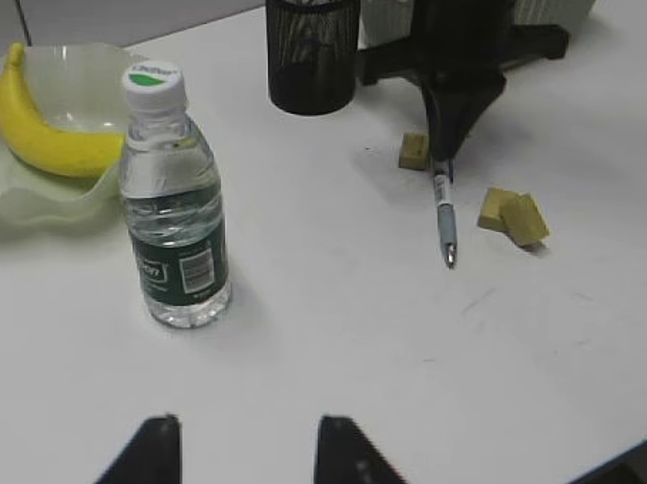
Is there more horizontal room between the bottle at column 167, row 168 and the right edge of the photo than between it and the left edge? Return JSON. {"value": "yes"}
Which would be easier to squeeze onto a nearly full shelf, the small yellow block at column 522, row 218 or the bottle at column 167, row 168? Return JSON. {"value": "the small yellow block"}
Scanning the photo from its right edge to its left, does the centre come after or before the bottle at column 167, row 168? Return JSON. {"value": "before"}
Sweeping a sheet leftward across the whole view, which ends up covered first: the dull yellow eraser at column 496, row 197 or the banana? Return JSON. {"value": "the dull yellow eraser"}
When swapping the dull yellow eraser and the banana, which object travels toward the left of the frame: the banana or the dull yellow eraser? Return JSON. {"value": "the dull yellow eraser"}
In a left-to-right mirrored copy of this picture, which half holds the small yellow block at column 522, row 218: left or right? Return JSON. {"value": "left"}
